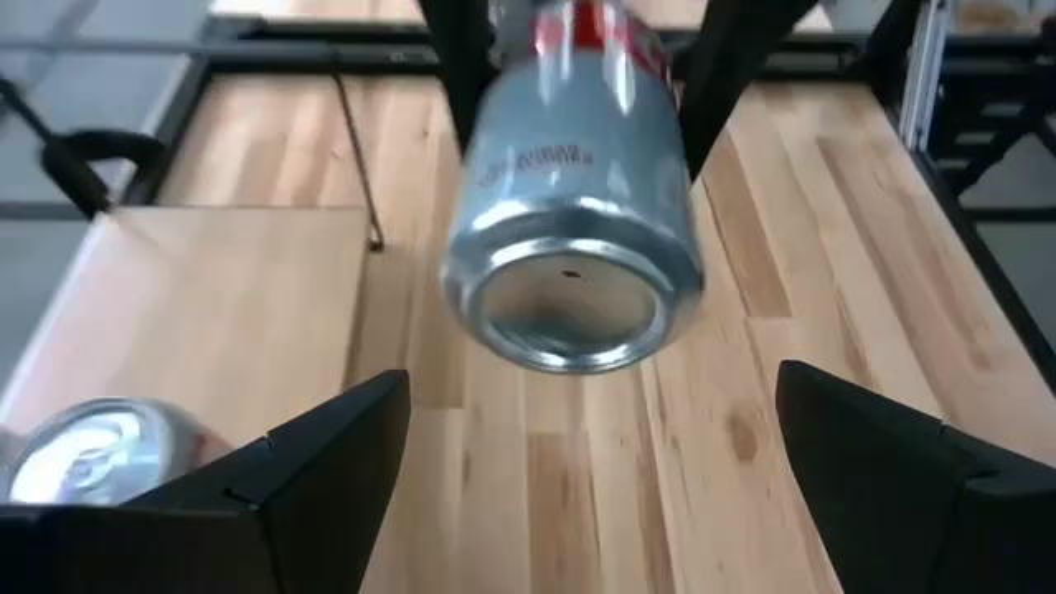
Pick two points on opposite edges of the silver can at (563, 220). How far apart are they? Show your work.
Real size ≈ 9.8 cm
Endpoints: (533, 33), (588, 372)
Size in pixels = √((588 − 533)² + (372 − 33)²) = 343 px
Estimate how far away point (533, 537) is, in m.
0.34
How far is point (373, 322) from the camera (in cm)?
41.5
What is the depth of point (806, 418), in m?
0.09
